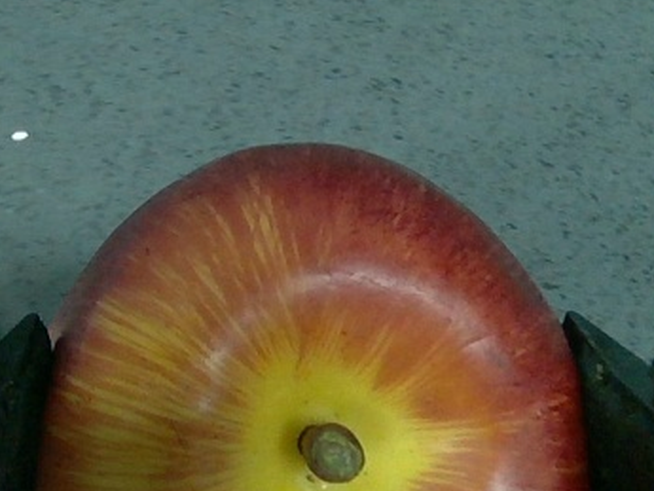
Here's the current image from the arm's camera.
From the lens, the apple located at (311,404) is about 0.08 m away.
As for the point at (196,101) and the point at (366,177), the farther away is the point at (196,101).
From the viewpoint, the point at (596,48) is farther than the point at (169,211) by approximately 0.24 m.
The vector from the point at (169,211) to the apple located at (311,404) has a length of 0.03 m.
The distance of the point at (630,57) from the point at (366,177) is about 0.28 m.
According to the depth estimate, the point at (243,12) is 0.30 m from the camera.
